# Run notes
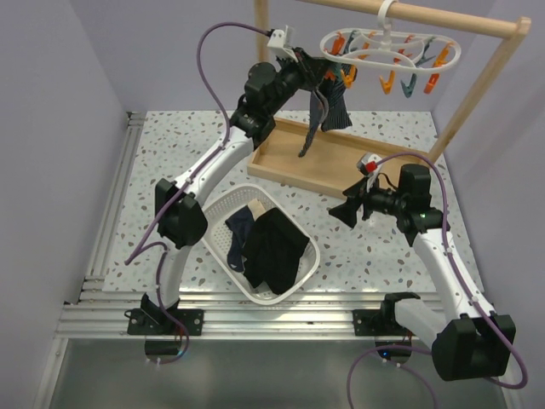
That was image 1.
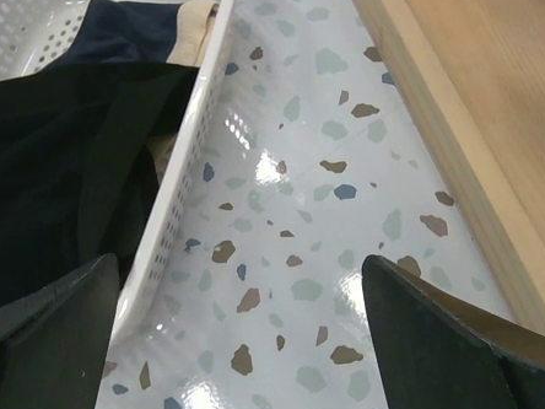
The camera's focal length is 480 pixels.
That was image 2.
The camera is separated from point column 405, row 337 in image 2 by 0.111 m.
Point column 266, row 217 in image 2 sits 0.357 m from the camera.
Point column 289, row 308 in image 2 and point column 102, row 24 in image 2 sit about 0.270 m from each other.
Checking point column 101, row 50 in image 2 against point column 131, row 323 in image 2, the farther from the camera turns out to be point column 101, row 50 in image 2.
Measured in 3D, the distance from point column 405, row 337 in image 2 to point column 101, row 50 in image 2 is 0.356 m.
